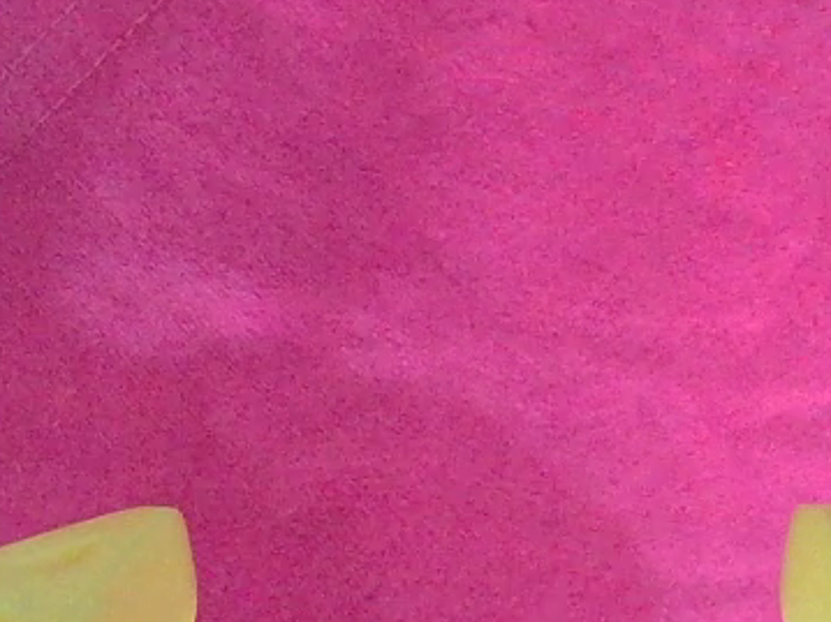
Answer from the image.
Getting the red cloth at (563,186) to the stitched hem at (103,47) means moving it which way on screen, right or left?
Left
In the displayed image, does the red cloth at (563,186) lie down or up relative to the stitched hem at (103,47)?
Down
